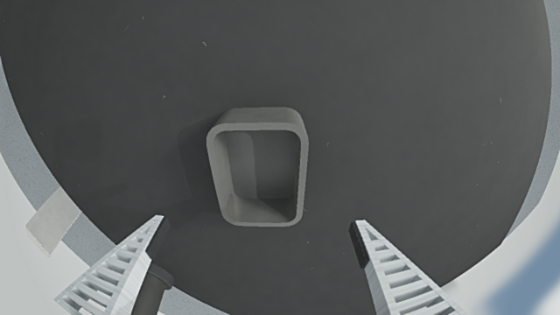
Camera distance of the tray @ <259, 165>?
6.7in
How far away does the spot at <200, 193> sit from the point where this was shot?
7.4in
how far away is the spot at <345, 114> from the camera in this shot
5.9in
So how far away from us is the spot at <250, 311> in this picture?
15.2in
distance from camera to the spot at <192, 58>?
5.0in
How far apart, point to point, are the tray @ <259, 165> and the spot at <250, 311>?
17.0in
Compare the spot at <59, 144> with the spot at <152, 16>: which one is closer to the camera?
the spot at <152, 16>
What's the z-distance of the spot at <472, 127> from the camera?
5.9in
